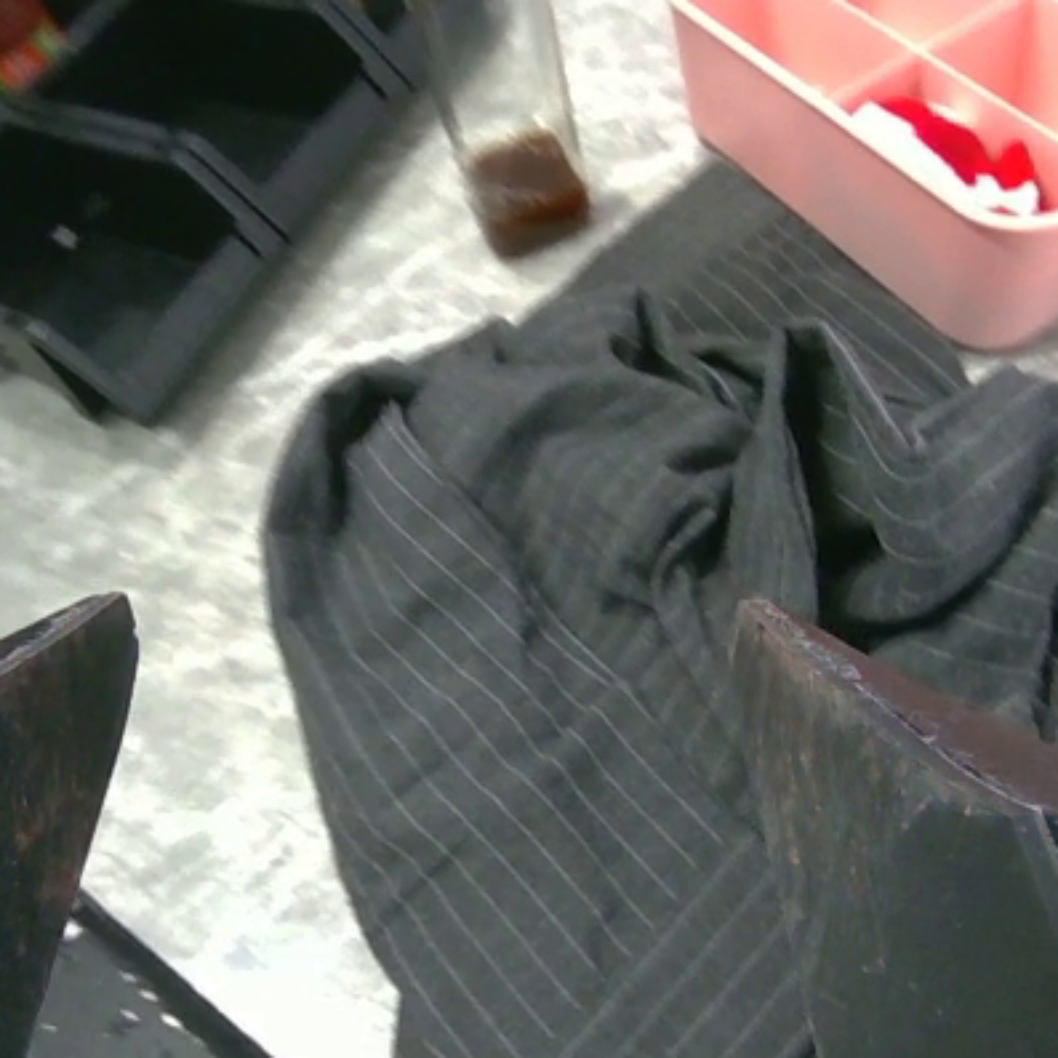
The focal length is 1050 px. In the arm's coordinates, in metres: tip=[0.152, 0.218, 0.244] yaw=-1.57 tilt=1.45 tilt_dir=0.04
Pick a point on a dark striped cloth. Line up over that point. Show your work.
Dark striped cloth: at (656, 552)
Where the gripper would land: (625, 914)
Offset right in the picture ≈ 0.022 m
Offset up in the picture ≈ 0.113 m
Picture right, in the arm's axes = (cos(yaw), sin(yaw)) = (cos(-1.57), sin(-1.57)) = (0.001, -1.000)
Picture up, in the arm's axes = (-sin(yaw), cos(yaw)) = (1.000, 0.001)
Move = offset right × picture right + offset up × picture up = 0.022 × (0.001, -1.000) + 0.113 × (1.000, 0.001) = (0.113, -0.022) m
Goal = tip + move = (0.152, 0.218) + (0.113, -0.022) = (0.265, 0.196) m
Distance to move = √(0.113² + (-0.022)²) = 0.115 m
Lined up already (within 0.02 m)? 0.115 ≥ 0.02, so no
